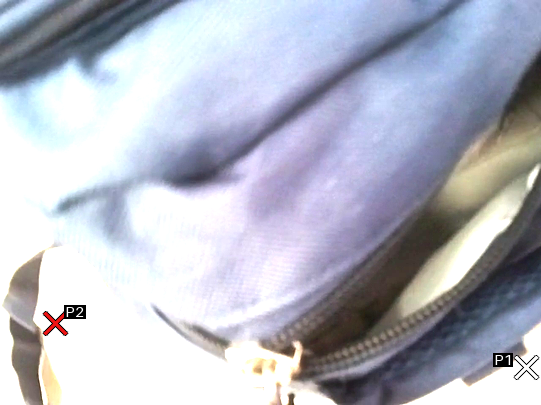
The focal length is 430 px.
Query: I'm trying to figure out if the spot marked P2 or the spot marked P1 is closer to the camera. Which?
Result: the spot marked P1
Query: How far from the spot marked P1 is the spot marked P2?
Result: approximately 27.1 cm
